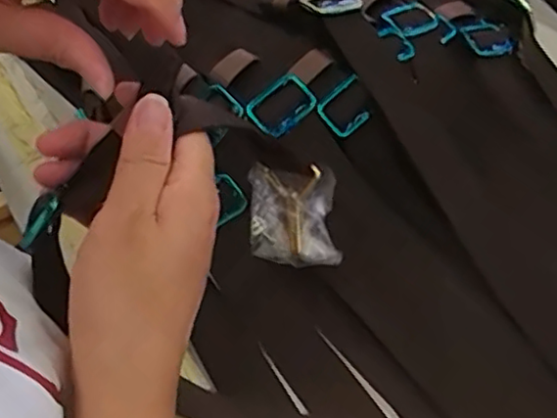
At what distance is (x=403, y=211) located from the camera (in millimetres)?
437

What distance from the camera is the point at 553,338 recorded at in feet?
1.293

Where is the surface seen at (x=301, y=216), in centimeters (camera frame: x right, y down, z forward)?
(1.4, 0.5, 39.3)

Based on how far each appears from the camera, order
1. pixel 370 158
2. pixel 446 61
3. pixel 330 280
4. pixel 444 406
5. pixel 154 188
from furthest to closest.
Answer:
pixel 446 61 > pixel 370 158 > pixel 330 280 > pixel 444 406 > pixel 154 188

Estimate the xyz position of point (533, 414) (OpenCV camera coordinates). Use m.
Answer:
(0.142, 0.115, 0.359)

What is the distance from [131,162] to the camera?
0.976 feet

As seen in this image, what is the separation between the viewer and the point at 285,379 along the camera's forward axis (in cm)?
37.4

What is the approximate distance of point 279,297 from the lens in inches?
15.79

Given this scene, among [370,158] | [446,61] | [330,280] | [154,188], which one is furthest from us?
[446,61]

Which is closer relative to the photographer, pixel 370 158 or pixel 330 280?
pixel 330 280

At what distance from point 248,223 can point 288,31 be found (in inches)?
6.95

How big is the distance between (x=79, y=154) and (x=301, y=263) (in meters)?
0.152

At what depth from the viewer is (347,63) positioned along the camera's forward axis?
18.47 inches

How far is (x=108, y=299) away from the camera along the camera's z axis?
0.259 m

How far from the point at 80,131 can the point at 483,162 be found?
0.912 ft

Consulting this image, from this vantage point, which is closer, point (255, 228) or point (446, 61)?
point (255, 228)

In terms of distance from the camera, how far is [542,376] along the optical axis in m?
0.378

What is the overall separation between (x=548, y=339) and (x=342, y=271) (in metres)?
0.132

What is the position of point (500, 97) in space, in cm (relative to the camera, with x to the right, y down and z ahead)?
(17.6, -8.8, 51.5)

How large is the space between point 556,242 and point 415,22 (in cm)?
20.8

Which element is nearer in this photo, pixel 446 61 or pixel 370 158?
pixel 370 158

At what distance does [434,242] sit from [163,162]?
0.204m

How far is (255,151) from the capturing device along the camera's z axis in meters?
0.397
